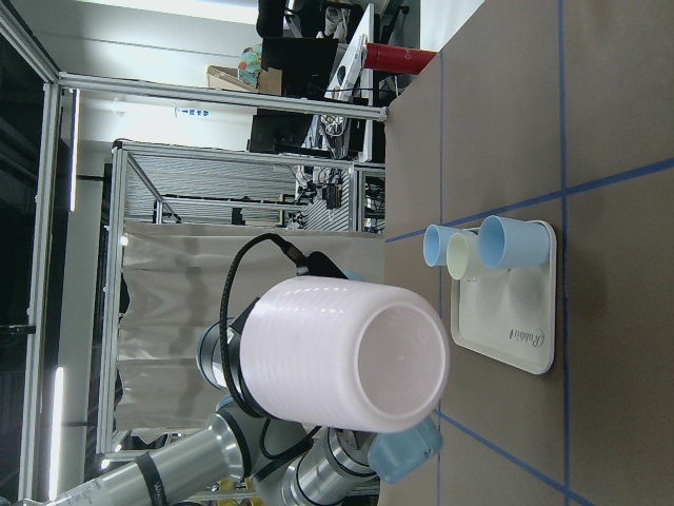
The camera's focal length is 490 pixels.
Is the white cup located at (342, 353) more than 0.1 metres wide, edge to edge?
no
